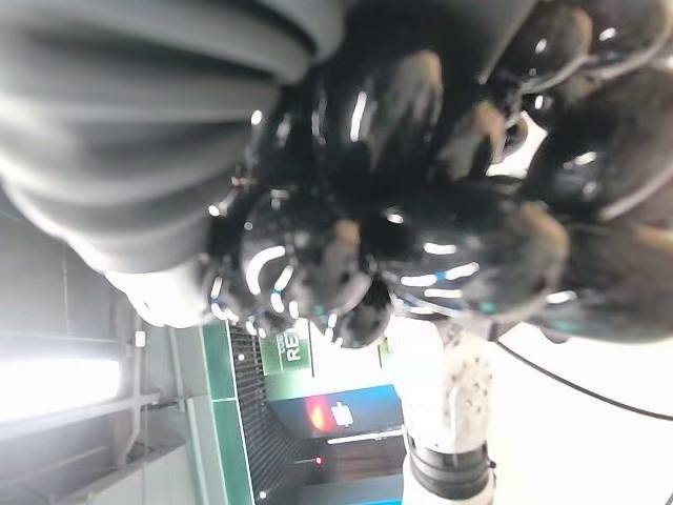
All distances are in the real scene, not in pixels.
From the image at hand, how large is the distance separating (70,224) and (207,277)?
1.38 inches

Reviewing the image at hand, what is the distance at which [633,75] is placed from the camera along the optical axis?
62 mm

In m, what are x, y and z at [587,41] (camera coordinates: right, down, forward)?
(0.057, -0.049, 0.071)

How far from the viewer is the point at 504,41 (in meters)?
0.066

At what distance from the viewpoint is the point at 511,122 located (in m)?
0.089

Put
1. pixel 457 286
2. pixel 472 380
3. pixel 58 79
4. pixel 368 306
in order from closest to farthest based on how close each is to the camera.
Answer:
pixel 58 79 → pixel 457 286 → pixel 368 306 → pixel 472 380

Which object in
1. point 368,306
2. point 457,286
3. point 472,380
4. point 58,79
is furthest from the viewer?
point 472,380

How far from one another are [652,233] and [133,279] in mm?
115

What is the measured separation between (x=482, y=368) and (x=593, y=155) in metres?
0.235

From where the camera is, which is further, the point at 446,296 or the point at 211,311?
the point at 211,311

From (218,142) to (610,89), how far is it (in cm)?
7.5

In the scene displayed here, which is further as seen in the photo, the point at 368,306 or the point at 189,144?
the point at 368,306

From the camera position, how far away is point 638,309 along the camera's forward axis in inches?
2.44

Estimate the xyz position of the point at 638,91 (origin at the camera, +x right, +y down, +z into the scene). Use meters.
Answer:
(0.058, -0.033, 0.061)

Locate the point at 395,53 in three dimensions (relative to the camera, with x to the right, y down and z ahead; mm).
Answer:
(13, -38, 58)

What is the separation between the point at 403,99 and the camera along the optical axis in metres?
0.061

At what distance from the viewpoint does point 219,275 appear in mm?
92

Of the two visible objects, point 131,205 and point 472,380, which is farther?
point 472,380

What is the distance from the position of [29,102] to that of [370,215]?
0.202ft

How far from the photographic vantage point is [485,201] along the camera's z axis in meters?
0.062

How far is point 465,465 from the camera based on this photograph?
0.881 ft

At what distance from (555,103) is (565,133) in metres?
0.020

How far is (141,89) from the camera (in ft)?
0.158
